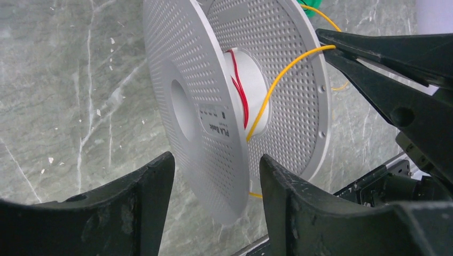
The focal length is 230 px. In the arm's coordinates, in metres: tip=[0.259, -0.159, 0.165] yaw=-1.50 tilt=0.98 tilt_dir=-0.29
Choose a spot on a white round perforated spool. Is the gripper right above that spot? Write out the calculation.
White round perforated spool: at (216, 148)
Going straight down, the gripper lands at: (216, 156)
Error right in the image ≈ -0.001 m
Error up in the image ≈ 0.006 m
Image right, in the arm's axes = (cos(yaw), sin(yaw)) = (cos(-1.50), sin(-1.50)) = (0.071, -0.997)
Image up, in the arm's axes = (-sin(yaw), cos(yaw)) = (0.997, 0.071)
Move = error right · image right + error up · image up = -0.001 · (0.071, -0.997) + 0.006 · (0.997, 0.071) = (0.006, 0.001) m
New position = tip + move = (0.259, -0.159) + (0.006, 0.001) = (0.265, -0.158) m
Distance to move = √(0.006² + 0.001²) = 0.006 m
Lined up (within 0.02 m)? 0.006 < 0.02, so yes
